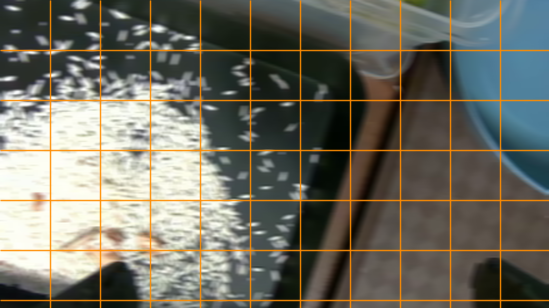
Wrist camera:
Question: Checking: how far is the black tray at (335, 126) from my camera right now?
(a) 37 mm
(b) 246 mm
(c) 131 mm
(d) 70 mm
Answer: (b) 246 mm

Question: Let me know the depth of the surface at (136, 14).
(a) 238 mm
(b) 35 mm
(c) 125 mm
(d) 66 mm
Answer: (a) 238 mm

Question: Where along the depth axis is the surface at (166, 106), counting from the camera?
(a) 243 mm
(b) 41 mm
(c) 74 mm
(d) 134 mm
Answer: (a) 243 mm

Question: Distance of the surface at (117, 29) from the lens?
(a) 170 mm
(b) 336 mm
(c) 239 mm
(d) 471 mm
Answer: (c) 239 mm

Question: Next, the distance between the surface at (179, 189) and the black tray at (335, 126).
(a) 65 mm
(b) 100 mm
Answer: (b) 100 mm

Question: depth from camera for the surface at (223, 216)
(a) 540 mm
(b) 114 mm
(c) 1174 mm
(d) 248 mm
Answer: (d) 248 mm

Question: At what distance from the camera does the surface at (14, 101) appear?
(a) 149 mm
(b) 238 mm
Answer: (b) 238 mm

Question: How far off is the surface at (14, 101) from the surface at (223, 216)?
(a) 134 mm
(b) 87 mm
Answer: (a) 134 mm

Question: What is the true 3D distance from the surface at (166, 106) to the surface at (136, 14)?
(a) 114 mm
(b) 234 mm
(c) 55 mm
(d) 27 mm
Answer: (c) 55 mm

